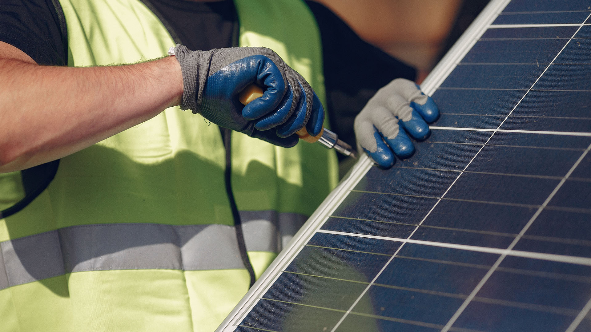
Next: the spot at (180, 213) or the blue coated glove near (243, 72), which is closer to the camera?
blue coated glove near (243, 72)
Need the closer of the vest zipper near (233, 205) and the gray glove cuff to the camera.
gray glove cuff
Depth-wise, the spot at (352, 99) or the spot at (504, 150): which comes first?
spot at (504, 150)
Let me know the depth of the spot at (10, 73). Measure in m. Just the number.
0.542
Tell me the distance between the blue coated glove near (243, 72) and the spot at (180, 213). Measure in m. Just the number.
0.237
